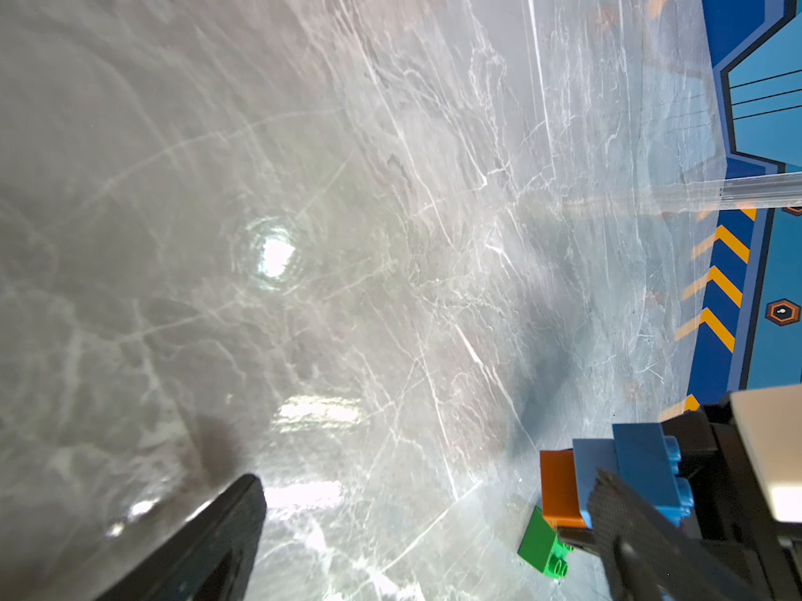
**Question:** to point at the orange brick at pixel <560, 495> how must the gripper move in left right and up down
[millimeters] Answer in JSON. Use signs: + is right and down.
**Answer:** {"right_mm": 66, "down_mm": 74}

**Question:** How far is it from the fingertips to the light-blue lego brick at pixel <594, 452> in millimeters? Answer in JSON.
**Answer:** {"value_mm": 107}

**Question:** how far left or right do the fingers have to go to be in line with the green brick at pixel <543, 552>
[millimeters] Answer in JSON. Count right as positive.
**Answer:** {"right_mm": 75}

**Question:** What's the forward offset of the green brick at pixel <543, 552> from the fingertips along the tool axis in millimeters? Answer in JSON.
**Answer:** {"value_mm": 67}

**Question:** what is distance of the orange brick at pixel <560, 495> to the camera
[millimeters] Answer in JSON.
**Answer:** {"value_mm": 173}

